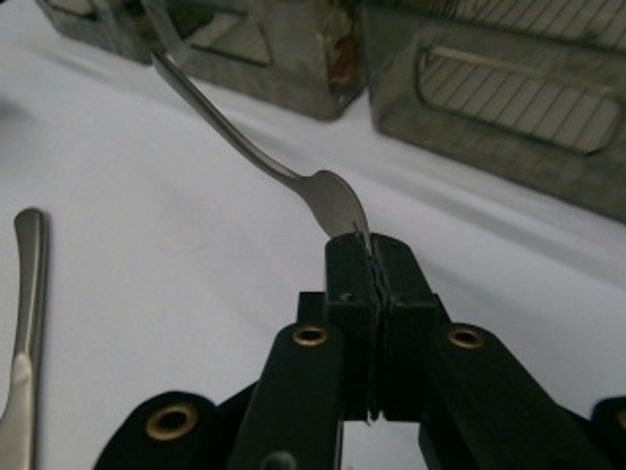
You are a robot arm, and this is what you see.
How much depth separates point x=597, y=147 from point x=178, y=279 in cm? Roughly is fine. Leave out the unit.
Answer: 5
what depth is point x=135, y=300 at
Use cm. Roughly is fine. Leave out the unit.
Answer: 21
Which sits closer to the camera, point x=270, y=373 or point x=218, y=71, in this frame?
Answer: point x=270, y=373
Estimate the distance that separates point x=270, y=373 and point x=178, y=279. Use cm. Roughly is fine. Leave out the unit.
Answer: 16
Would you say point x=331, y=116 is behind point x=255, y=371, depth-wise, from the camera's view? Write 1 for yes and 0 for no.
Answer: 1
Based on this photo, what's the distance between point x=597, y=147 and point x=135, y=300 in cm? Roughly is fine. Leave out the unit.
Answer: 21
